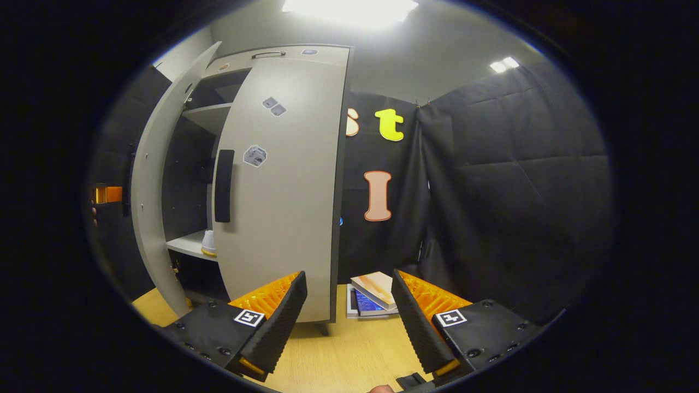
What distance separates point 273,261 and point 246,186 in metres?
0.16

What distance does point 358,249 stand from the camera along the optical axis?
963mm

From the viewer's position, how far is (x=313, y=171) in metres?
0.33

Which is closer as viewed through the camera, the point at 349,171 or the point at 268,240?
the point at 268,240

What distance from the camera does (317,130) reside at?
12.66 inches

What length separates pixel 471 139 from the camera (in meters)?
0.64

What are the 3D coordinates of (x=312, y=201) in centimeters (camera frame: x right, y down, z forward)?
(-7.5, 0.1, 32.7)

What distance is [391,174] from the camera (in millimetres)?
1016

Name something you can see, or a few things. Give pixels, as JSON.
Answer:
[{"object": "wooden floor", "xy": [349, 355]}, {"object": "shelf", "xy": [188, 244]}]

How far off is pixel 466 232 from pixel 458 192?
229 millimetres

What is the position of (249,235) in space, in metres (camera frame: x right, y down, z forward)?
(-0.177, 0.069, 0.262)

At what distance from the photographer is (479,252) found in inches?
23.48

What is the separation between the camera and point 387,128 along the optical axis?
100.5cm

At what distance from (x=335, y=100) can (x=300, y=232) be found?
1.096 feet

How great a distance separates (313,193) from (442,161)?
2.671 feet

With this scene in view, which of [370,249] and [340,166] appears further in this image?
[370,249]

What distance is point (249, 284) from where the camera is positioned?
0.26 metres

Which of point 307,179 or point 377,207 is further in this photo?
point 377,207
